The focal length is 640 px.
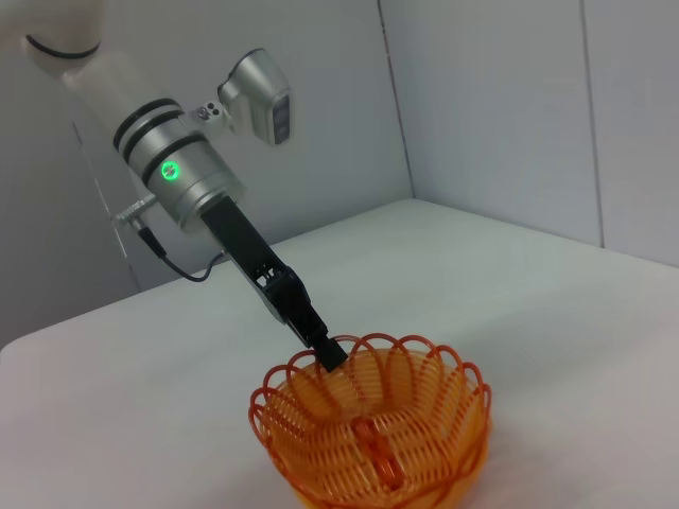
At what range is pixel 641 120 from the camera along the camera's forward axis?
0.55 metres

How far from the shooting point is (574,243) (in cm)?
66.8

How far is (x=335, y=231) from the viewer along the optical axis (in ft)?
2.95

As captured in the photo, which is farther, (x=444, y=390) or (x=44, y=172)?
(x=44, y=172)

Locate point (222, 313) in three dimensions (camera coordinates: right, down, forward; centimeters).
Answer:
(-13.9, 6.4, 71.7)

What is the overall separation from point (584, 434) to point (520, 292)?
0.21m

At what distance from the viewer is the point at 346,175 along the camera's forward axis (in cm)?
94.5

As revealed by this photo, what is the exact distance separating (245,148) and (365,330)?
396 millimetres

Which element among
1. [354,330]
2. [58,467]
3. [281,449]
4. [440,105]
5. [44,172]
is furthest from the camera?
[44,172]

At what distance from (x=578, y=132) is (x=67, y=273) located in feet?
2.79

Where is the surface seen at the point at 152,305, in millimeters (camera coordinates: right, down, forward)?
(-240, 62, 797)

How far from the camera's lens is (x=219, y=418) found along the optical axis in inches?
20.05

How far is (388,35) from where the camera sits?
0.90 meters

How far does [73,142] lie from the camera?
1.04 meters

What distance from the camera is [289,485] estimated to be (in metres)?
0.41

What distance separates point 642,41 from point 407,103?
1.380 feet

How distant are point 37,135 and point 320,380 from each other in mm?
790

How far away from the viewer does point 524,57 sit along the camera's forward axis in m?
0.66

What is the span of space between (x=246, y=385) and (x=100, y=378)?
17.6 cm

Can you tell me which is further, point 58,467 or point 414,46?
point 414,46

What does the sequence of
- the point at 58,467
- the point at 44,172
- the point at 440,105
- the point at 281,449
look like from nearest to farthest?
the point at 281,449 → the point at 58,467 → the point at 440,105 → the point at 44,172

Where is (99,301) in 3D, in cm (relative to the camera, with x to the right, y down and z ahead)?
(-42.9, 7.9, 112.2)
